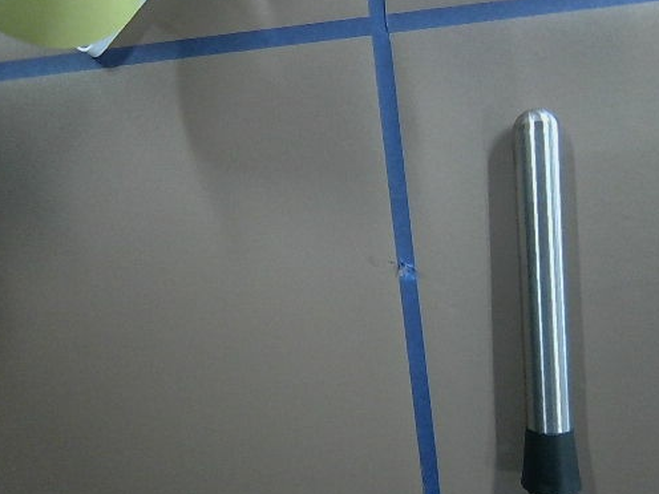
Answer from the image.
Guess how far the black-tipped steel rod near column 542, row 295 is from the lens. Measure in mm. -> 329
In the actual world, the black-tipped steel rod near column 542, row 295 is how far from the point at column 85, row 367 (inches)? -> 10.1
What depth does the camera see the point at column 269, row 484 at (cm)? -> 35.6
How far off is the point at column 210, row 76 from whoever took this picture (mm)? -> 339
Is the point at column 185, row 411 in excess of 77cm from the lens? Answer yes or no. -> No
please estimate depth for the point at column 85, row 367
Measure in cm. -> 35.3
